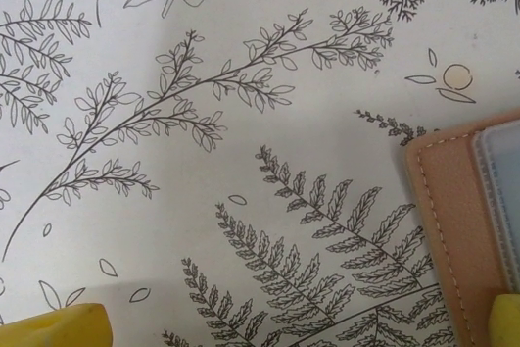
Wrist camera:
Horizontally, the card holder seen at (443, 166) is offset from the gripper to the right.
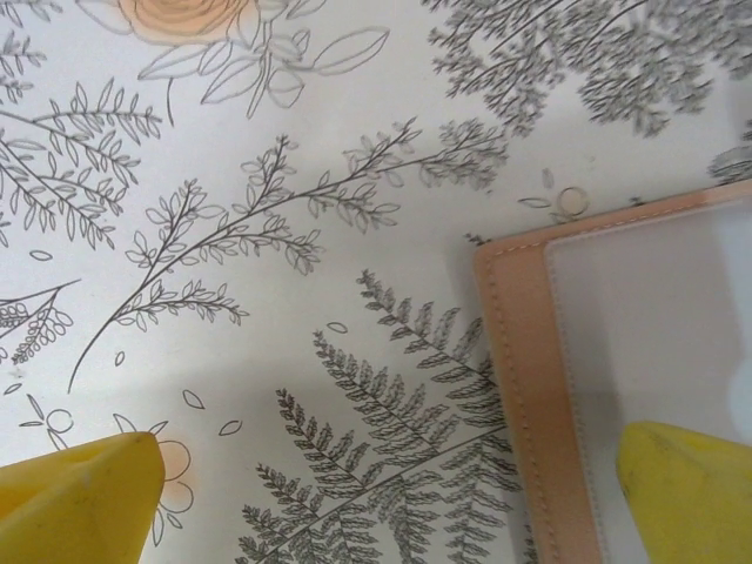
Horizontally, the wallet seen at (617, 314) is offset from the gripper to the right.
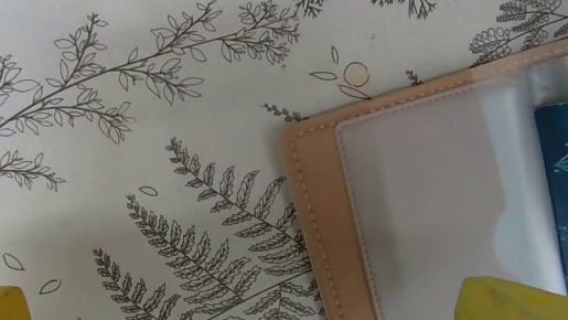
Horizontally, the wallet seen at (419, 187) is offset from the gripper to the right.
